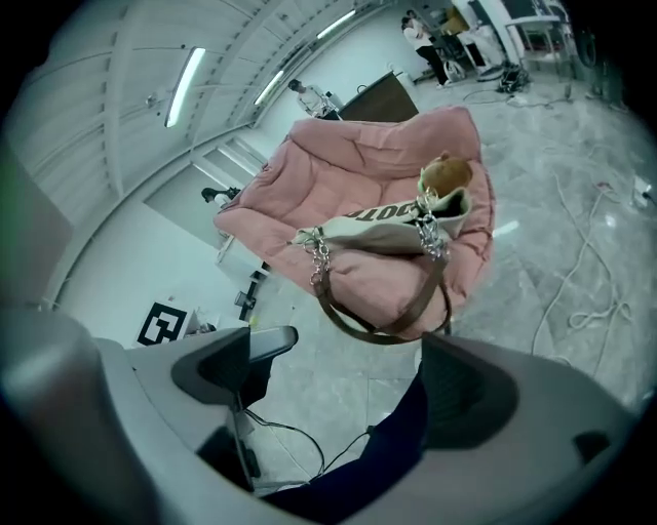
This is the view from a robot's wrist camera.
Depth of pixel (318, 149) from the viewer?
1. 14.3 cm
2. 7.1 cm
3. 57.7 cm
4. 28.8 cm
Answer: 3
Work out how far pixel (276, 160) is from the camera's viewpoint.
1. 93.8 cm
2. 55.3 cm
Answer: 2
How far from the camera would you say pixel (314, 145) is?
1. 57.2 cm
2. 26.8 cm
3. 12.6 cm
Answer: 1
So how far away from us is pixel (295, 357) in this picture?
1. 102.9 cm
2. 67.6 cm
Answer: 1
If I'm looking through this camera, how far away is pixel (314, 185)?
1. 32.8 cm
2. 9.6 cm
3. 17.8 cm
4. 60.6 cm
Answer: 4
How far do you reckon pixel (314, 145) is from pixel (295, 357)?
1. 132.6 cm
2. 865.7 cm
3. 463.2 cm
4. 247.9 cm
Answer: 1
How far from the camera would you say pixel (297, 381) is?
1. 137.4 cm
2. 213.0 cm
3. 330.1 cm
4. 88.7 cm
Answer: 4
